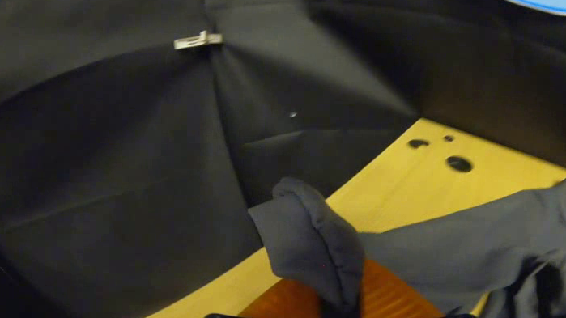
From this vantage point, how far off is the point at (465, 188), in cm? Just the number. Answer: 34.0
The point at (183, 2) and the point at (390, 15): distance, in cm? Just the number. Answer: 43.9
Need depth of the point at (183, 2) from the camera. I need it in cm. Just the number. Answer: 43.8
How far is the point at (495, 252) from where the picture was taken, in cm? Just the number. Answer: 20.9
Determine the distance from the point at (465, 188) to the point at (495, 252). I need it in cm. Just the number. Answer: 15.9
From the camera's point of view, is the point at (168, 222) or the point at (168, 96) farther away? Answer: point at (168, 222)
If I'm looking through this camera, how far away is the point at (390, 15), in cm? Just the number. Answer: 38.8
